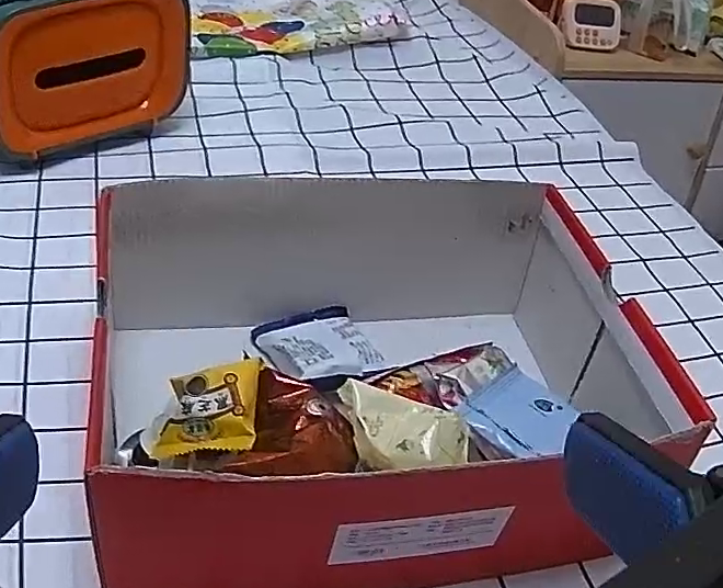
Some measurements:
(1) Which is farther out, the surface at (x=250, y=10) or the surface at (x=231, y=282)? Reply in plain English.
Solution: Farther: the surface at (x=250, y=10)
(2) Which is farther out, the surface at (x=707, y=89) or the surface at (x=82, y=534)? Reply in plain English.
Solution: Farther: the surface at (x=707, y=89)
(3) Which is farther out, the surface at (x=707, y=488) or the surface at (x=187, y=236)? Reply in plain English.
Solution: Farther: the surface at (x=187, y=236)
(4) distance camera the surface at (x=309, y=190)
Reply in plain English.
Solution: About 485 mm from the camera.
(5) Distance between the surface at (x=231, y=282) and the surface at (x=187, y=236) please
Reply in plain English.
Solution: Roughly 44 mm.
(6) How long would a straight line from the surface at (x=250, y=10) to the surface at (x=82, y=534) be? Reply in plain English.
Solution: ~730 mm
